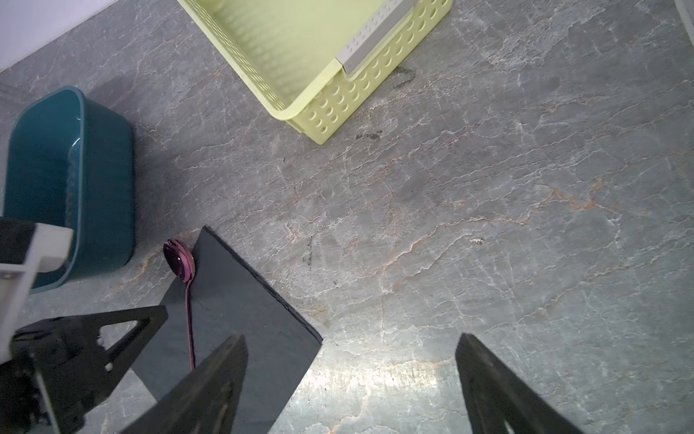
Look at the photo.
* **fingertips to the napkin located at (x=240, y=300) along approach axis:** 145 mm.
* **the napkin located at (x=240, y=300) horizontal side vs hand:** Left.
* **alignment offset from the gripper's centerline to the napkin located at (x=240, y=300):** 124 mm to the left, then 126 mm down.
